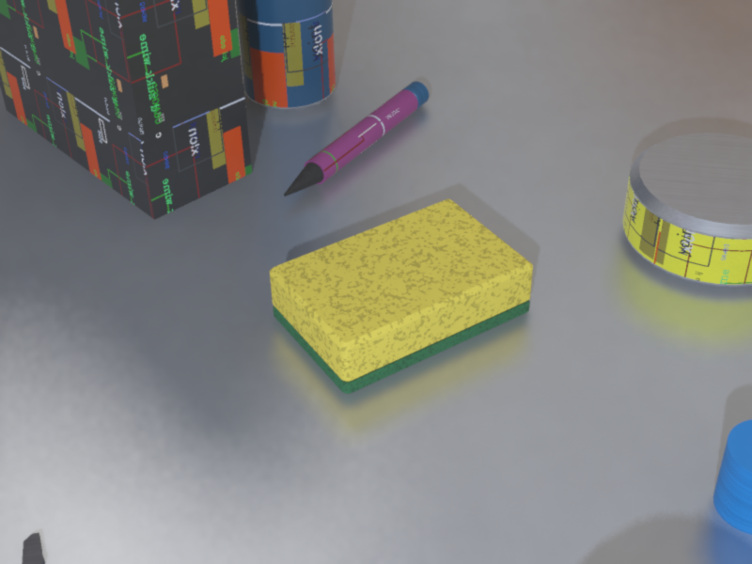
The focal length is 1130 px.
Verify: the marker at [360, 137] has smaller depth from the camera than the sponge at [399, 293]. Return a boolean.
false

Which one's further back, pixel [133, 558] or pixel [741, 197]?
Pixel [741, 197] sits farther back.

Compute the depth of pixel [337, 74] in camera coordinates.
Somewhere near 67.8 centimetres.

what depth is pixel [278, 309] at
The camera is 49.4 centimetres from pixel [278, 309].

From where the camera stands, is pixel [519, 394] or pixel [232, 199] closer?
Pixel [519, 394], by the look of it.

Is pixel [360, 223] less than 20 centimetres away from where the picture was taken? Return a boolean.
false

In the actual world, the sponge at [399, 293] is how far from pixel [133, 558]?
About 15.1 centimetres, straight-line.

